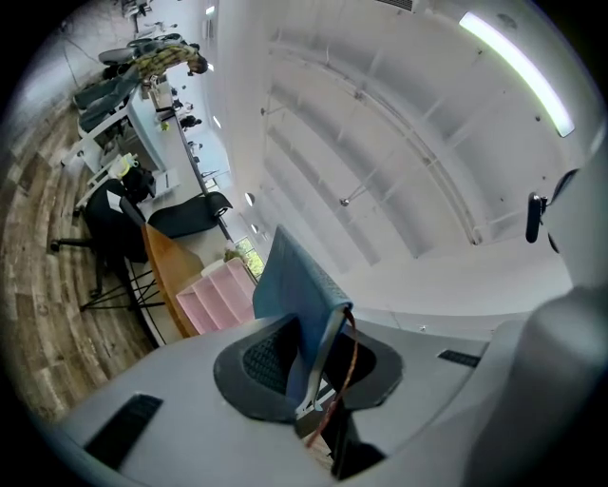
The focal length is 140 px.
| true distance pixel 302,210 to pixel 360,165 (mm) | 2897 |
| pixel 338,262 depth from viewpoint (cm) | 489.6 |
